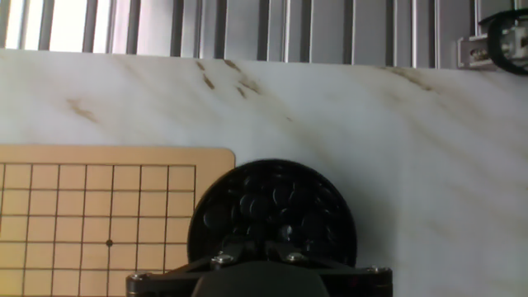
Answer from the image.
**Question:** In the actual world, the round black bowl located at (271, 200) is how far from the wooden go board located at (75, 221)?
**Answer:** Somewhere around 17.4 centimetres.

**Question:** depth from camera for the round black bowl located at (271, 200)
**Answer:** Approximately 29.7 centimetres.

